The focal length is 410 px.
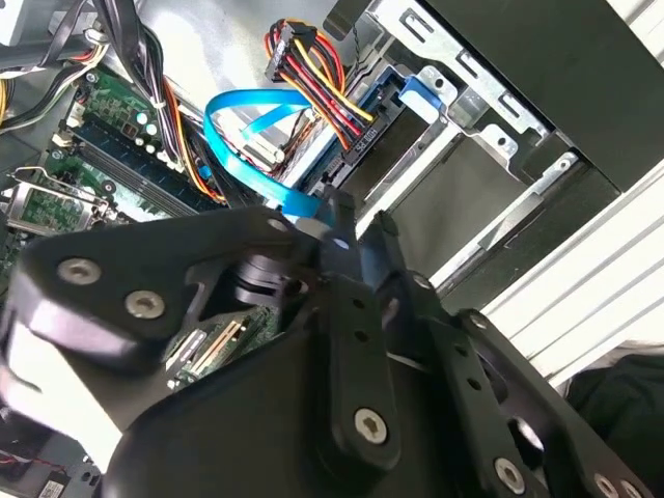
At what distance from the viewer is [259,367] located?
74 mm

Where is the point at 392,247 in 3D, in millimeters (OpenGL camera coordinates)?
(21, 0, -138)

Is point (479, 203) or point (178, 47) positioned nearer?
point (479, 203)

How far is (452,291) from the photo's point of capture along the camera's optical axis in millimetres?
187

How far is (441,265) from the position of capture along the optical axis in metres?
0.19

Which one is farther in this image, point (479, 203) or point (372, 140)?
point (479, 203)

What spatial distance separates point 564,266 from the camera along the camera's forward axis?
0.38 metres

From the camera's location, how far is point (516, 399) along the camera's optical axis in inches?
3.94

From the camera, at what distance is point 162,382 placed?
2.69 inches

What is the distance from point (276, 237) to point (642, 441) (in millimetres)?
831

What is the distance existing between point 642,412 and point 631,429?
0.112 feet

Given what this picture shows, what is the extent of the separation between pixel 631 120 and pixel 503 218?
0.06 m

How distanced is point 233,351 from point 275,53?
314 mm

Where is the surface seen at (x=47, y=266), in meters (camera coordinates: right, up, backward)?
(-0.046, -0.003, -0.066)

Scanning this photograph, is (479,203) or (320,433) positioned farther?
(479,203)

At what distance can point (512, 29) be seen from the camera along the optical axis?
0.440 feet

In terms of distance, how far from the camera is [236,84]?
0.31m

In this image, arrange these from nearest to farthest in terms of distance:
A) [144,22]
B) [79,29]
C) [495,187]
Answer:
[495,187], [79,29], [144,22]

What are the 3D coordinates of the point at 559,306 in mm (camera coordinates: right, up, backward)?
(227, -59, -403)

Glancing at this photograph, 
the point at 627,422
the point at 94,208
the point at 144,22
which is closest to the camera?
the point at 144,22

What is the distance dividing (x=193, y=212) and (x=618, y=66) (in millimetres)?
268

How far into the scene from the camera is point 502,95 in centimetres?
14.9

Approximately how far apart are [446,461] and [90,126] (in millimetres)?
325
